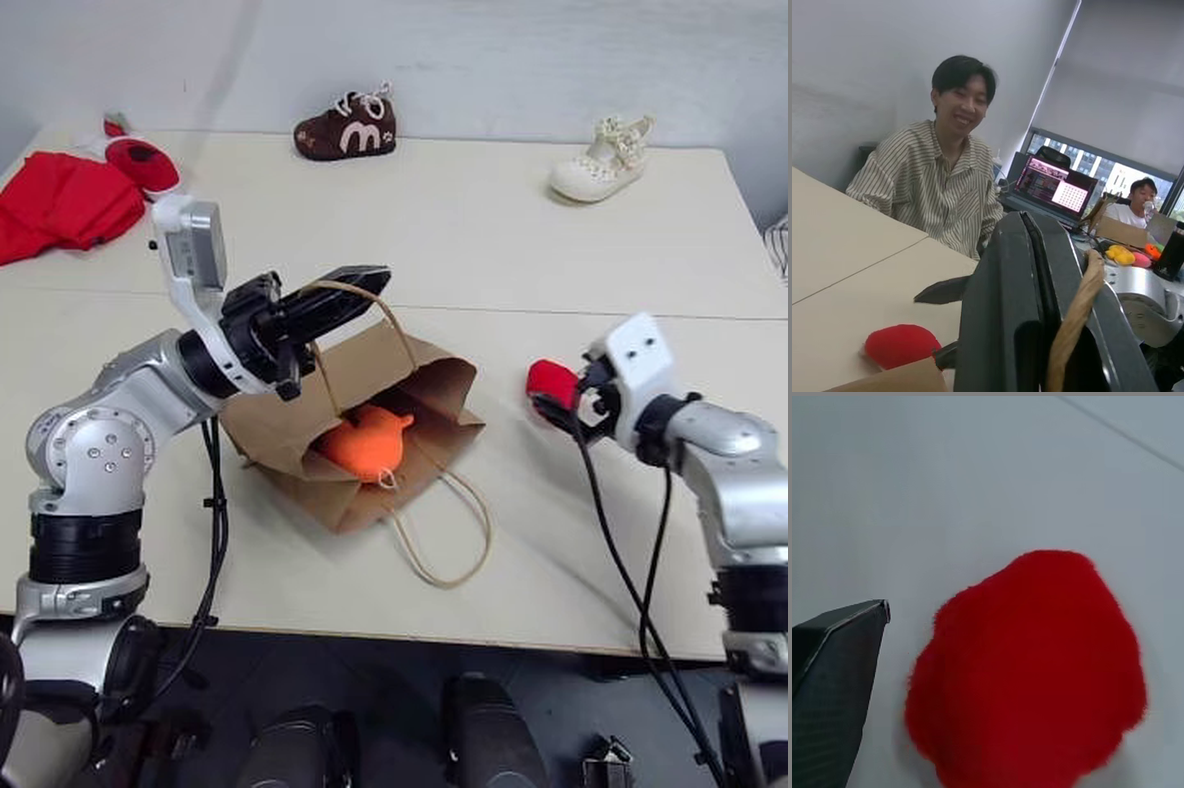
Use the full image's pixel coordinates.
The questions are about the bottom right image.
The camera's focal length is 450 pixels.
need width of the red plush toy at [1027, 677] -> 2.7 in
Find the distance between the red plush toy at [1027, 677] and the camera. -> 4.3 in
